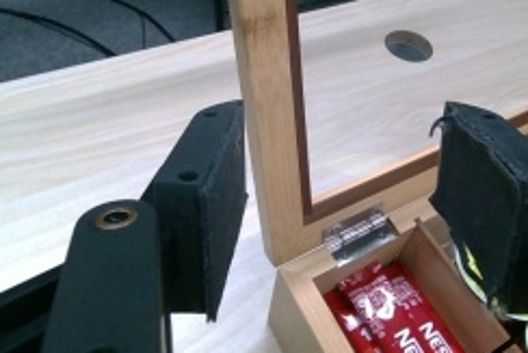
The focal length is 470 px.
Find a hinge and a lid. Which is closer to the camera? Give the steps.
Hinge: pixel (364, 230), depth ≈ 24.4 cm
Lid: pixel (353, 68), depth ≈ 21.5 cm
Depths: 21.5 < 24.4
Closer to the camera: lid
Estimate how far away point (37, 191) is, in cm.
31.6
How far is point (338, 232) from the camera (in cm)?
23.9
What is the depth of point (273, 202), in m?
0.210
